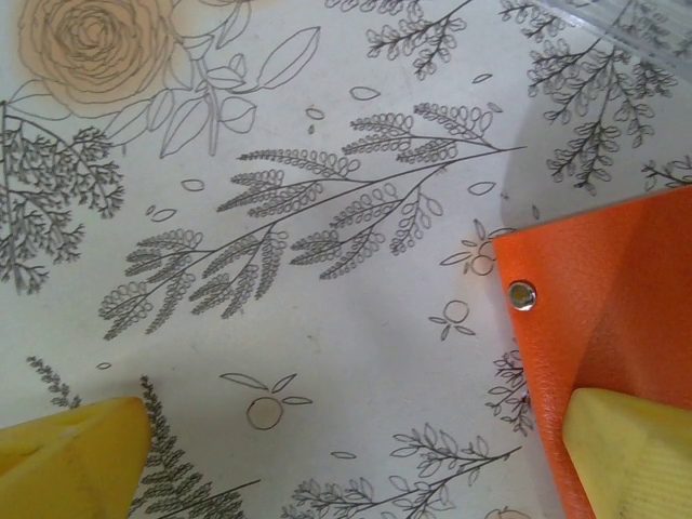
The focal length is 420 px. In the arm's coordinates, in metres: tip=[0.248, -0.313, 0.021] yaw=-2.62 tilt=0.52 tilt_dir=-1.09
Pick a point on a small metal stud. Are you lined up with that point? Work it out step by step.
Small metal stud: at (523, 293)
Spot straight below the gripper: (356, 404)
Gap right in the picture ≈ 0.037 m
Gap up in the picture ≈ 0.027 m
Picture right, in the arm's axes = (cos(yaw), sin(yaw)) = (cos(-2.62), sin(-2.62)) = (-0.867, -0.498)
Picture up, in the arm's axes = (-sin(yaw), cos(yaw)) = (0.498, -0.867)
Move = gap right × picture right + gap up × picture up = 0.037 × (-0.867, -0.498) + 0.027 × (0.498, -0.867) = (-0.019, -0.042) m
Goal = tip + move = (0.248, -0.313) + (-0.019, -0.042) = (0.229, -0.355) m
Length of the move = √((-0.019)² + (-0.042)²) = 0.046 m
Lined up (within 0.02 m)? 0.046 ≥ 0.02, so no
